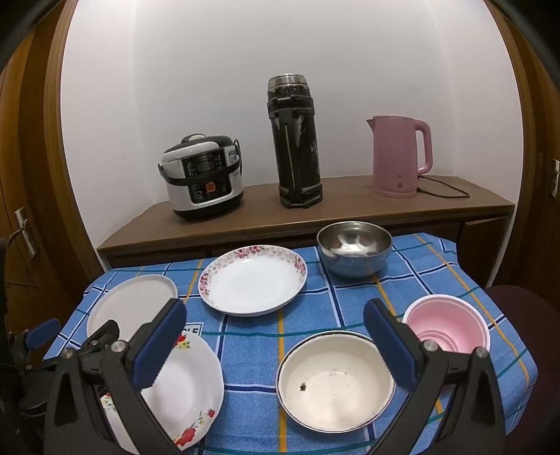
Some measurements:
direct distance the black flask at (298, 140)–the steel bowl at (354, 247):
27 centimeters
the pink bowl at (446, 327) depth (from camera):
19 centimeters
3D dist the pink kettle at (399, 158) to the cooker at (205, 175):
50 centimeters
